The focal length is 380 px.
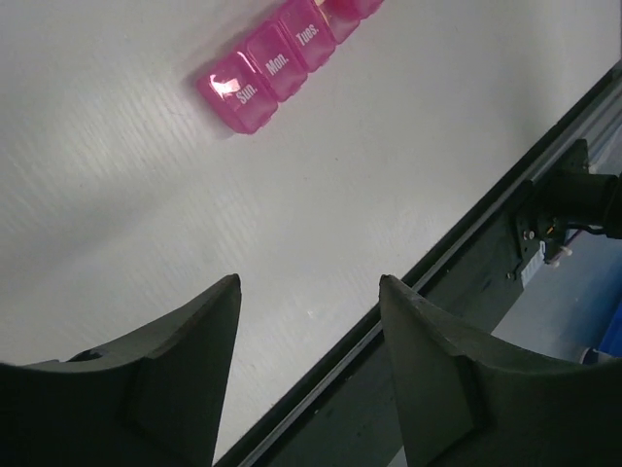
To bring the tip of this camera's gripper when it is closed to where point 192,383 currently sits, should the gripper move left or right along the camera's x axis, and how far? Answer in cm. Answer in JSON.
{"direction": "left", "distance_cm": 2.7}

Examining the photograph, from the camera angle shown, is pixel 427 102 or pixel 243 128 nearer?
pixel 243 128

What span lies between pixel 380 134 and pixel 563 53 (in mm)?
332

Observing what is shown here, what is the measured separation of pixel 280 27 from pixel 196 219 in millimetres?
121

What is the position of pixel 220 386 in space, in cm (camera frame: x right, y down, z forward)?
(-2.9, 4.5, 11.7)

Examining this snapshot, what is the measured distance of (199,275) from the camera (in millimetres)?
236

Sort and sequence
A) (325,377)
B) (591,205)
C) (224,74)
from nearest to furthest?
(224,74) → (325,377) → (591,205)

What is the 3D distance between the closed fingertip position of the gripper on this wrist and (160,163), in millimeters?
120

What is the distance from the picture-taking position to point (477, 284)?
1.402 ft

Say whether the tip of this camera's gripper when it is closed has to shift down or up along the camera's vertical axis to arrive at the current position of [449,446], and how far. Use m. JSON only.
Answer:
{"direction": "down", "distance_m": 0.023}

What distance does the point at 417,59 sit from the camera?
12.49 inches

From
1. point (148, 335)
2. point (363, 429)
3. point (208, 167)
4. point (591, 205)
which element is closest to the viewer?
point (148, 335)

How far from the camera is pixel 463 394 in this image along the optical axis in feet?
0.214

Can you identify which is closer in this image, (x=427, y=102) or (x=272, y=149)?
(x=272, y=149)

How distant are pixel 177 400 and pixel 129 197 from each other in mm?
153

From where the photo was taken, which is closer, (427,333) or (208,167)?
(427,333)

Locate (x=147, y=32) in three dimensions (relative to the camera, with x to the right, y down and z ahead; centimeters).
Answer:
(-8.6, -10.8, 19.7)

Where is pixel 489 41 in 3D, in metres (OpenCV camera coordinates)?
(0.174, -0.195, 0.372)

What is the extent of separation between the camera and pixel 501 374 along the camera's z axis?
0.174 ft

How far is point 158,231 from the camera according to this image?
0.713ft

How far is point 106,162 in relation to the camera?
0.196 meters

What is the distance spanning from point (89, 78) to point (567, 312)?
0.710 metres

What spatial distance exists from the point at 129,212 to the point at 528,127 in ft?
1.457

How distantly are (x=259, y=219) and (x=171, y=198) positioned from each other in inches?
2.31

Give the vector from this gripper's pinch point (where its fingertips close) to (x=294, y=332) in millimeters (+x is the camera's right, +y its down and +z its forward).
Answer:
(-12, 53, 139)

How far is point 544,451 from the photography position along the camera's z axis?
0.048 meters

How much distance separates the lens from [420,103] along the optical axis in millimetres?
329
